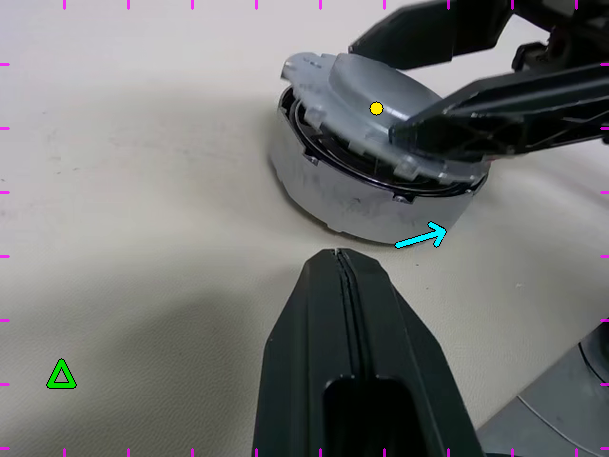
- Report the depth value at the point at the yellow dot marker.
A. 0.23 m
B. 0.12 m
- B.
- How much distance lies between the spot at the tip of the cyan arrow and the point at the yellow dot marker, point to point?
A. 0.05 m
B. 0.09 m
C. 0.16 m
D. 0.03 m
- A.
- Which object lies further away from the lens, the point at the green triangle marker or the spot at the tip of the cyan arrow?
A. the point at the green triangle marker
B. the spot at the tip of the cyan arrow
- B.
